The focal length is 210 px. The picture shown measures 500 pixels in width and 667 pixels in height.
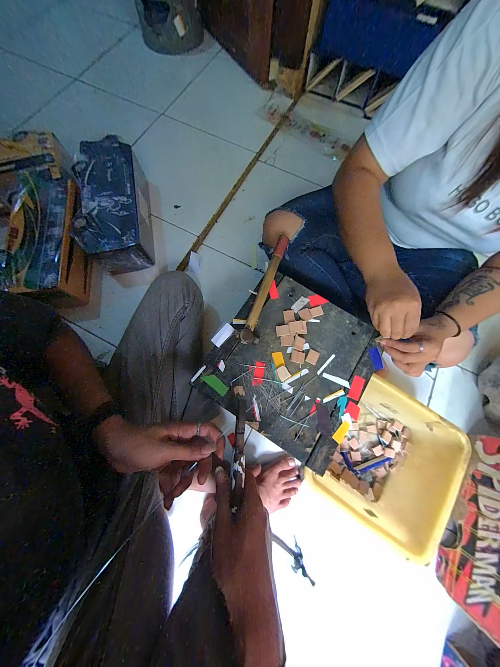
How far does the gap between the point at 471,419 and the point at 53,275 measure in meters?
1.109

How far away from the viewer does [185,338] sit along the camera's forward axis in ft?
1.607

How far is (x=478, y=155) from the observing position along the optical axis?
1.038 ft

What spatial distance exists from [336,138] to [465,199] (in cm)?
64.6

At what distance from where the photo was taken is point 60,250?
51.6cm

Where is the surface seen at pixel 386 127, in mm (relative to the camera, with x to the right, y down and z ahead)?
(209, -314, 322)

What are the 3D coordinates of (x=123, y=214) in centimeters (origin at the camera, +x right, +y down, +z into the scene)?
(-32.4, -30.4, 53.8)

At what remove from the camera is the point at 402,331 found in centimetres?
31.3

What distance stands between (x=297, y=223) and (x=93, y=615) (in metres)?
0.651

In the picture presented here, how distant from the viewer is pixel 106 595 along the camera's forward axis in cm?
25.5

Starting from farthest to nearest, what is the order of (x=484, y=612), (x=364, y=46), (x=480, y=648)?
(x=364, y=46)
(x=480, y=648)
(x=484, y=612)

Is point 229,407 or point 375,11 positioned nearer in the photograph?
point 229,407

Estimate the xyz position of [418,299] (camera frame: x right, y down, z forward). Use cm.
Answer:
(23.2, -4.7, 29.0)

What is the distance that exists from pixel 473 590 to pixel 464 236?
66.7cm

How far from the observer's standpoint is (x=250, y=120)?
76.9 centimetres

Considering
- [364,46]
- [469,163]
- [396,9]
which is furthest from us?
[364,46]

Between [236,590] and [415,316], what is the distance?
37.7 cm

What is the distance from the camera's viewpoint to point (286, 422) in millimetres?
359

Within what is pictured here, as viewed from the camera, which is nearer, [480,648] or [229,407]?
[229,407]

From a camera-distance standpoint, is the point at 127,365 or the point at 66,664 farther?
the point at 127,365

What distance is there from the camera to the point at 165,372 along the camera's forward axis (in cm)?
47.1

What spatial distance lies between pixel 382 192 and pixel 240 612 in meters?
0.634

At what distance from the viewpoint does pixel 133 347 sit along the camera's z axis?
0.453 meters
